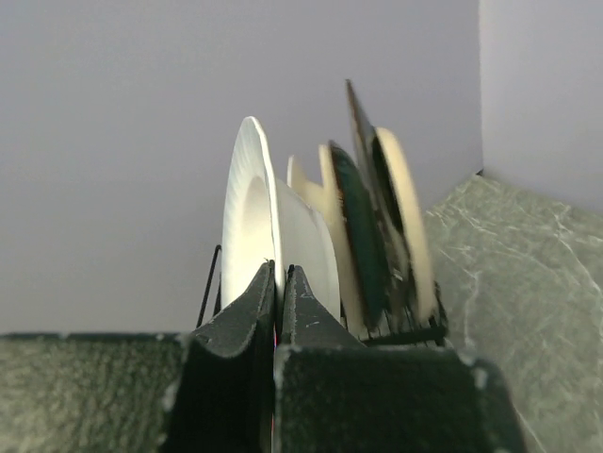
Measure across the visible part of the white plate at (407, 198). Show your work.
Actual size ≈ 17.7 cm
Edges: (389, 131), (430, 314)
Size in pixels = √((430 - 389)² + (314 - 131)²) = 188 px
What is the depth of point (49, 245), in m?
0.469
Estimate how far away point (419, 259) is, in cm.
30.2
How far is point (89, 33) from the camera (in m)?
0.405
